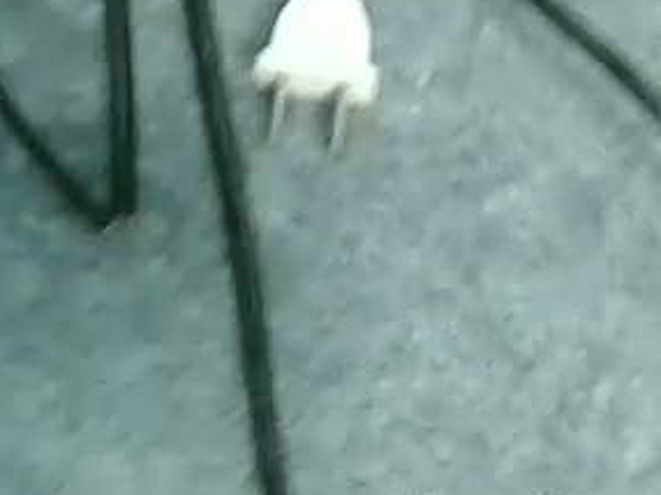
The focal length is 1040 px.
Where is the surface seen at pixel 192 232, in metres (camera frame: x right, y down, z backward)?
(-0.027, -0.003, -0.220)

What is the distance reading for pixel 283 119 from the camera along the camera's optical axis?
0.224m

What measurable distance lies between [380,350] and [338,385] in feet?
0.036

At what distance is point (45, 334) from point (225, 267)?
36mm

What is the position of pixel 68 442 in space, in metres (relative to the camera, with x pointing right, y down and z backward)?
(-0.050, 0.038, -0.213)

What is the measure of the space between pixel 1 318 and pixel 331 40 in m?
0.084

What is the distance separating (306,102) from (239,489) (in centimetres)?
8.0

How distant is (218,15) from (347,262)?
2.29 inches

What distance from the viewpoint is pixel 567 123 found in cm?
22.4

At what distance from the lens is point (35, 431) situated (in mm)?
213

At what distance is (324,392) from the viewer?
21.3 centimetres

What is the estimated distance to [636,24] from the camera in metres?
0.229

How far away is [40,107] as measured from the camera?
0.735ft

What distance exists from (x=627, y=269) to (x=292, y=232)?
0.071 meters

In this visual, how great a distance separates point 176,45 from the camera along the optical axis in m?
0.227

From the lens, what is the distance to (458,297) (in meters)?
0.217

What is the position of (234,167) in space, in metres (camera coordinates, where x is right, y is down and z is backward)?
(-0.019, -0.016, -0.219)

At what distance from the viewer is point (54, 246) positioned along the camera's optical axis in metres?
0.219
